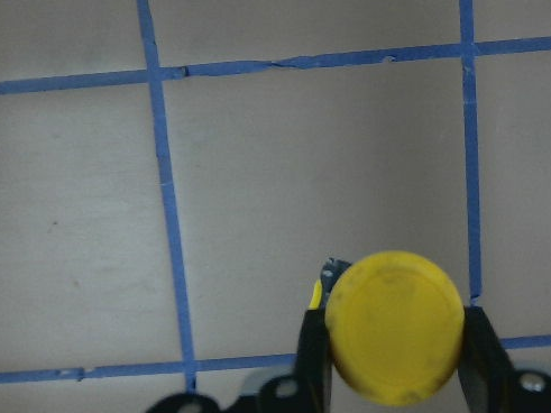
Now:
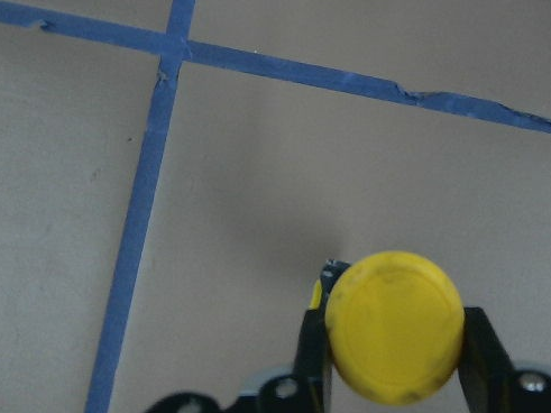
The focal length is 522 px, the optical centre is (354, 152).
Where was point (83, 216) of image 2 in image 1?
[440, 160]
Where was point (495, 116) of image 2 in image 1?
out of view
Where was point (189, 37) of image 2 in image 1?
[474, 41]
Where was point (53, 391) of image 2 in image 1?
[448, 255]
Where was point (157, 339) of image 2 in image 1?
[498, 215]
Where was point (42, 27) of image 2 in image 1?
[389, 59]
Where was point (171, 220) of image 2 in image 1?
[489, 150]
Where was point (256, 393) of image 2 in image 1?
on the gripper
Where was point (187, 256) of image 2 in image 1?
[504, 167]
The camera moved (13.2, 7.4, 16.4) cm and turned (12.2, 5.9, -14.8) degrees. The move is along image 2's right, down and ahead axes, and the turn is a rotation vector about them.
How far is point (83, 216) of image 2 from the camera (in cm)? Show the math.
Same point in image 1: (440, 160)
Lens distortion: small
With the camera's turn undone = (440, 160) rotated by (-12.2, -5.9, 14.8) degrees = (368, 287)
Parallax in x = 368 - 83 = 285 px
Pixels from centre = 368 - 354 = 14 px
Depth = (focal length × move right - pixels from centre × move ahead) / parallax = (522 × 13.2 - 14 × 16.4) / 285 = (6890.4 - 229.6) / 285 = 6660.8 / 285 = 23.4 cm
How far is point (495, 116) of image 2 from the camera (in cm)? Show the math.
Same point in image 1: out of view, so can't triangulate
Depth by eye ≈ 24.9 cm
